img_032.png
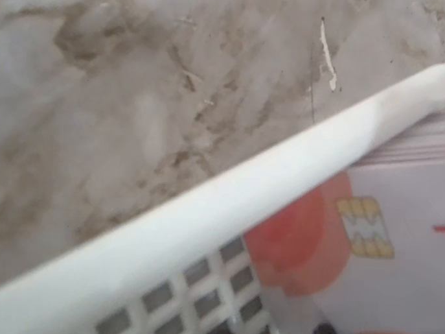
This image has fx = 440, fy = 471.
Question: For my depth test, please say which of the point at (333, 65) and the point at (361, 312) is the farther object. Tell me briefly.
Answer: The point at (333, 65), by depth.

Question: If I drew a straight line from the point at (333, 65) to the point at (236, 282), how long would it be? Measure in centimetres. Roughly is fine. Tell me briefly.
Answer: 6 centimetres

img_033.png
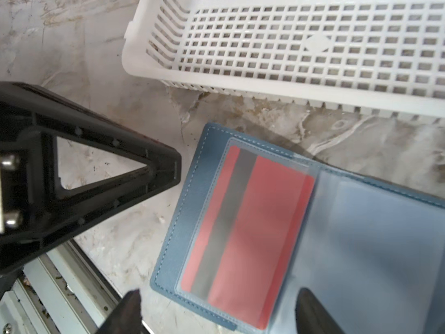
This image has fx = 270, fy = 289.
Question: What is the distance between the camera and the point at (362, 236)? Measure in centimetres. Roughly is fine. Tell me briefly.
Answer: Roughly 15 centimetres from the viewpoint.

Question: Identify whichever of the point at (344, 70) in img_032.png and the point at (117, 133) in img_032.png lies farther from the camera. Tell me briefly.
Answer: The point at (344, 70) in img_032.png, by depth.

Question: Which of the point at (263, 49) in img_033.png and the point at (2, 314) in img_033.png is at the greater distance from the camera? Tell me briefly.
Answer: the point at (2, 314) in img_033.png

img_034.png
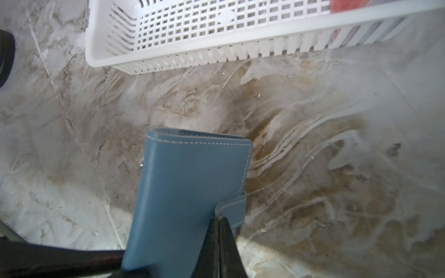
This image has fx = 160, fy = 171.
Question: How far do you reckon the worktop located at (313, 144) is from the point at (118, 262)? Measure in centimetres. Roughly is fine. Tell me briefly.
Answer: approx 14 centimetres

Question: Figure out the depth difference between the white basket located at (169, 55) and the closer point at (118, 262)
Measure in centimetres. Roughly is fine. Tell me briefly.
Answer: Around 4 centimetres deeper.

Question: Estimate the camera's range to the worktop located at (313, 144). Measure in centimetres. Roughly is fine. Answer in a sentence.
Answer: It's roughly 12 centimetres from the lens.

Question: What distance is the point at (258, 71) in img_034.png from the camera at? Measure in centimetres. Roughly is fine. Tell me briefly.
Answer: 14 centimetres, roughly.

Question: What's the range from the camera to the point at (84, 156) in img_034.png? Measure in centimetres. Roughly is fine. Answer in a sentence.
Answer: The depth is 21 centimetres.

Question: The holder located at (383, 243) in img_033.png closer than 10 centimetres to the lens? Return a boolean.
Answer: false

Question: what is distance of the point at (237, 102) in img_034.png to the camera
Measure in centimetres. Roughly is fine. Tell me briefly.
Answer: Around 14 centimetres.

